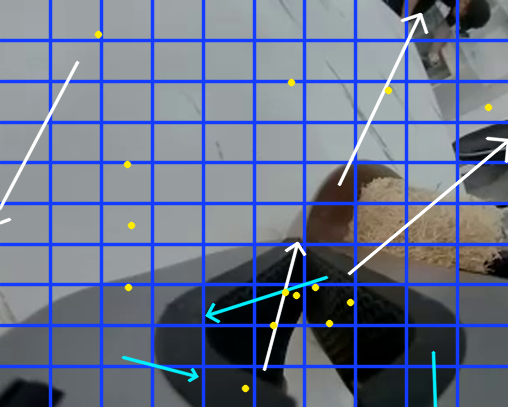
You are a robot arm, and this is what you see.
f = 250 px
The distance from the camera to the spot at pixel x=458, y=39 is 50.6 inches.
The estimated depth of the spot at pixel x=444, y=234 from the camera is 3.6 inches.
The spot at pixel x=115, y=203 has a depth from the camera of 4.8 inches.
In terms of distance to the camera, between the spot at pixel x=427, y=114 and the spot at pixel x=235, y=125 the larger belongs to the spot at pixel x=427, y=114.
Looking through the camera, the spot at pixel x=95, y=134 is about 4.7 inches away.
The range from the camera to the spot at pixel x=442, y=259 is 3.8 inches.
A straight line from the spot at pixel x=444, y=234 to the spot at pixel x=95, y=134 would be 6.6 inches long.
